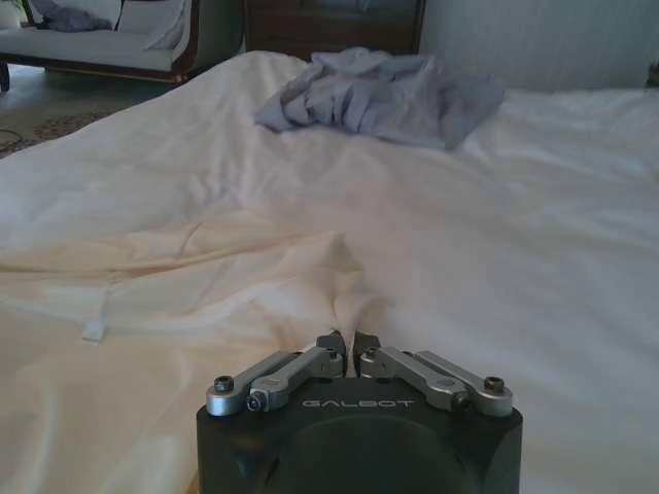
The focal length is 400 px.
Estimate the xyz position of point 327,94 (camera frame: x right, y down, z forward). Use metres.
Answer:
(0.005, -0.302, 0.779)

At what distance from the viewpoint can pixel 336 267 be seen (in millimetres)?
390

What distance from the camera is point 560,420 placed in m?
0.303

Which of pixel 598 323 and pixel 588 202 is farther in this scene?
pixel 588 202

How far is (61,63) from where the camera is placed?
111.03 inches

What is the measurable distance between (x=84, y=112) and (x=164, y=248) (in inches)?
114.18

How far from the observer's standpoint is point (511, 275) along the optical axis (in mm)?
442

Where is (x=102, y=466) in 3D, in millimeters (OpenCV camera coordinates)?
(-143, 139, 259)

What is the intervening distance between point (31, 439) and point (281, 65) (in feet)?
3.938

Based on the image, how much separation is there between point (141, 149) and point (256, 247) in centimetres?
38.5

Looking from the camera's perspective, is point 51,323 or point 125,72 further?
point 125,72

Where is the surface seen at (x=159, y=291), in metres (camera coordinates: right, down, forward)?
(-0.151, 0.038, 0.368)

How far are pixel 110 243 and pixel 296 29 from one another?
2.573 metres

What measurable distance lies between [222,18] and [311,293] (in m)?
2.924

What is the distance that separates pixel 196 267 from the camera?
38.2cm

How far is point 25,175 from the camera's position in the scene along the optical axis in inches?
22.20

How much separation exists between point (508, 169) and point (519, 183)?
0.066 meters

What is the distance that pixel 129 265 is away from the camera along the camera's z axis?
41.0cm

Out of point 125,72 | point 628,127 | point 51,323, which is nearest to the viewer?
point 51,323

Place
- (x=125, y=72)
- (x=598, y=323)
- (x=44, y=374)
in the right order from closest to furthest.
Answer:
1. (x=44, y=374)
2. (x=598, y=323)
3. (x=125, y=72)

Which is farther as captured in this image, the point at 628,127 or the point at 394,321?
the point at 628,127

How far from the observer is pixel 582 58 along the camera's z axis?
2.720 meters

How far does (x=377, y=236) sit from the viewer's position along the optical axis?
0.492m
